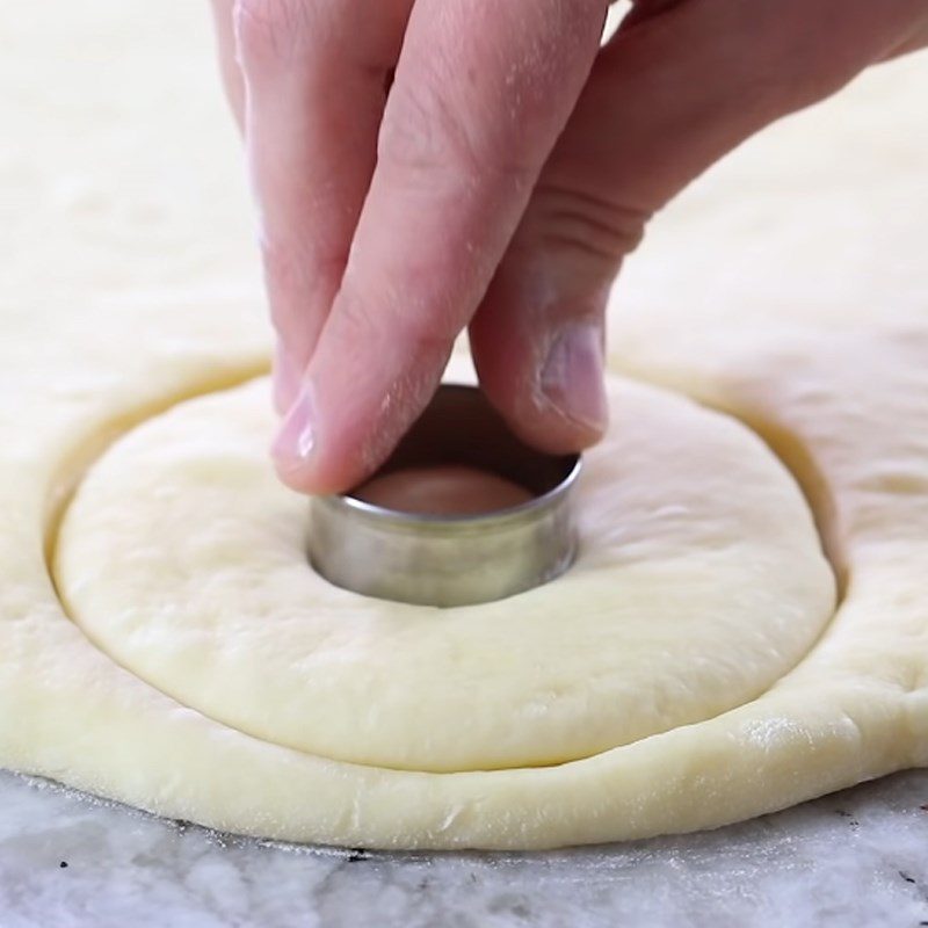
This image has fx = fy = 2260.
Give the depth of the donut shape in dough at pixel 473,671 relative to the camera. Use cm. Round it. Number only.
23
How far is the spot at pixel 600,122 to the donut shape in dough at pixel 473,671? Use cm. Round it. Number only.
7
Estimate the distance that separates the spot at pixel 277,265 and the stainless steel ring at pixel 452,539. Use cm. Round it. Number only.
4
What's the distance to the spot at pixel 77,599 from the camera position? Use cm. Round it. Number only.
25
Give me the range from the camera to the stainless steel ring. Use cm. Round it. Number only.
24
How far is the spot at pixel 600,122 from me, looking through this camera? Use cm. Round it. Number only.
26
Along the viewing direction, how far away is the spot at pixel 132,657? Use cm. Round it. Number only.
24
